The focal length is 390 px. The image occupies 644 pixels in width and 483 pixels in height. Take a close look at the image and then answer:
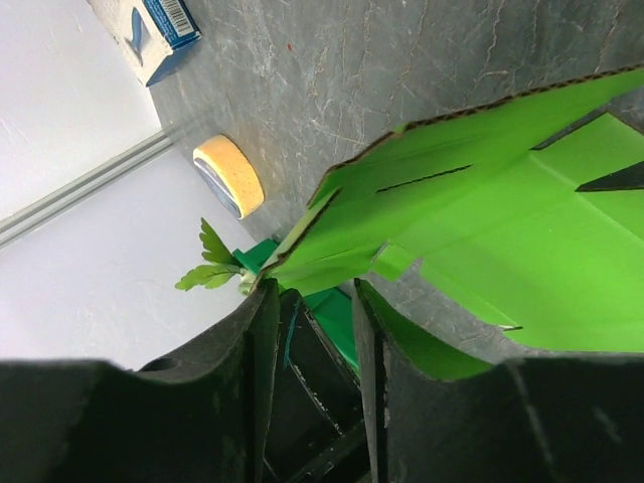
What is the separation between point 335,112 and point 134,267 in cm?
59.8

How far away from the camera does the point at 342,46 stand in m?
0.227

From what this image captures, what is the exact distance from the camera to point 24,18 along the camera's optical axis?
0.447 metres

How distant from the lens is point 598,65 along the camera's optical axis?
135 millimetres

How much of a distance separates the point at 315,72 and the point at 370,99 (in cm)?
5.1

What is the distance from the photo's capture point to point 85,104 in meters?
0.600

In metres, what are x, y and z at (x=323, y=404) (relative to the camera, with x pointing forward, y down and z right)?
(0.209, 0.086, 0.002)

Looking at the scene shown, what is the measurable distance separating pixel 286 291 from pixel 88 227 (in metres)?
0.663

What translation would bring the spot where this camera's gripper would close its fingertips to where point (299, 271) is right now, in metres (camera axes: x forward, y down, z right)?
(0.054, -0.003, -0.009)

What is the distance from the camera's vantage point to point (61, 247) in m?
0.715

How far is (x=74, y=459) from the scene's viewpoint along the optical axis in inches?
1.29

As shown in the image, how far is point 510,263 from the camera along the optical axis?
210 mm

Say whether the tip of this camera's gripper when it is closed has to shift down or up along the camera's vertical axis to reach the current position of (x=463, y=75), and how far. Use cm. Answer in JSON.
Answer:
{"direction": "up", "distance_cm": 9.4}

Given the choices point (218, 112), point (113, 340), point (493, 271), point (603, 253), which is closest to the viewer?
point (603, 253)

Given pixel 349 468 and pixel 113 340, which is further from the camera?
pixel 113 340

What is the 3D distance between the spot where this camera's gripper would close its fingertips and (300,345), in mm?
77

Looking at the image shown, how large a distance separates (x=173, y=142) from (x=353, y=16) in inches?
23.94

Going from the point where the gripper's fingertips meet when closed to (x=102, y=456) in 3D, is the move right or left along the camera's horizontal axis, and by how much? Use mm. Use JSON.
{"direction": "left", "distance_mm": 18}

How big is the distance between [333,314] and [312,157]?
0.209m

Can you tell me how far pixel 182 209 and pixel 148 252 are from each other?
10.5cm

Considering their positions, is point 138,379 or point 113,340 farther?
point 113,340

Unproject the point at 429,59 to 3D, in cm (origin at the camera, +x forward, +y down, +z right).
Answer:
(18.7, -8.7, 5.2)

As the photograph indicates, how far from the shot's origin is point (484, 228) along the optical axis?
0.662ft

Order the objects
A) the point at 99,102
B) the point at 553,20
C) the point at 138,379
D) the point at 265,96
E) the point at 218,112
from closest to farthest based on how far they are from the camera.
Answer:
the point at 138,379
the point at 553,20
the point at 265,96
the point at 218,112
the point at 99,102

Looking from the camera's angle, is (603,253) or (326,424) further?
(326,424)

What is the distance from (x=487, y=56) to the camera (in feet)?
0.537

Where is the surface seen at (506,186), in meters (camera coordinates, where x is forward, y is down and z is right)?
(0.176, -0.025, 0.084)
